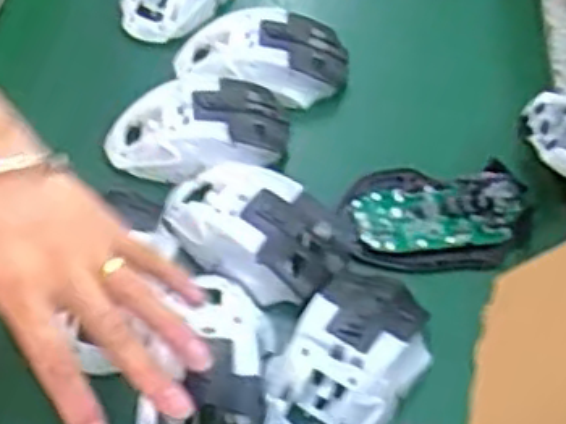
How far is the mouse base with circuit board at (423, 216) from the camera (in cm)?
58.7
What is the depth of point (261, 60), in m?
0.654
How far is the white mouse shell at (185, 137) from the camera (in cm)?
62.8
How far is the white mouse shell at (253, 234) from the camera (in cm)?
57.6
